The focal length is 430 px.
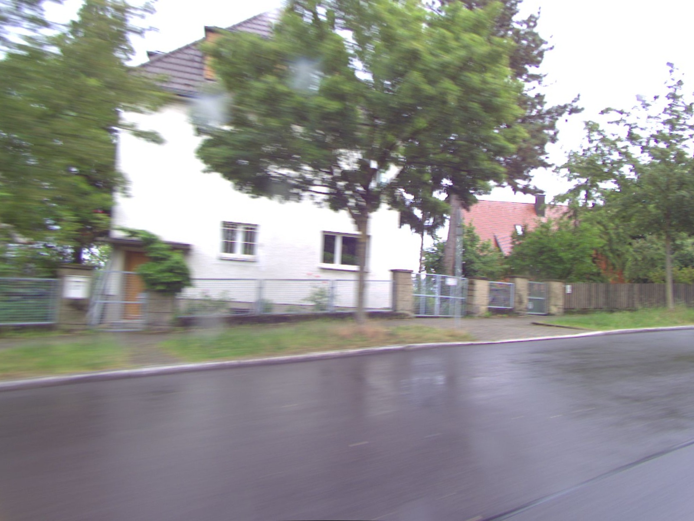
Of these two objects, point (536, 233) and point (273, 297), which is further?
point (536, 233)

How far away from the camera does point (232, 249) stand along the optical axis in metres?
14.2

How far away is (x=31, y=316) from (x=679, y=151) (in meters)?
19.7

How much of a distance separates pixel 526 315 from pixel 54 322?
14.2m

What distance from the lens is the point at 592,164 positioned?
1557 centimetres

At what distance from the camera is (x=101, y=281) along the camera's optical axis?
13.4 m

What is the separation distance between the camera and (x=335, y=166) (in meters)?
10.2

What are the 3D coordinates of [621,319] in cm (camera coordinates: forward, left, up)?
(1290, -814, -168)

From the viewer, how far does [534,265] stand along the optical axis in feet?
57.5

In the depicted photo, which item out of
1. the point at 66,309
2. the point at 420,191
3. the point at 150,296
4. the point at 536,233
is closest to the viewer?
the point at 66,309

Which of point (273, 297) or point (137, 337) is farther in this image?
point (273, 297)

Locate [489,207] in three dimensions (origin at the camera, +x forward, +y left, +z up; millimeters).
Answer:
(36954, -12218, 4351)

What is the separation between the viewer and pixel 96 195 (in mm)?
12823

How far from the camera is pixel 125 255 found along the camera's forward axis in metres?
13.5

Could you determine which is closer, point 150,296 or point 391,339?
point 391,339

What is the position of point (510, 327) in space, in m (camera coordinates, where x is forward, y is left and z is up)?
(11.68, -4.41, -1.73)

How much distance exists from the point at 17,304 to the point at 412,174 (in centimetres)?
1015

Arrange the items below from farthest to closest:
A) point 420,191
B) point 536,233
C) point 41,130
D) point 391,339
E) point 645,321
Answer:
point 536,233 > point 645,321 > point 420,191 > point 391,339 > point 41,130

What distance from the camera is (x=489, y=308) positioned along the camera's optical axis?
1565cm

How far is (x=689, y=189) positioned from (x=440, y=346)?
35.0 ft

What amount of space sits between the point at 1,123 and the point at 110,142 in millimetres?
2045

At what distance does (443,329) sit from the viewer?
991 cm

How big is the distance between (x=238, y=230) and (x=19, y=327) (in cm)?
687
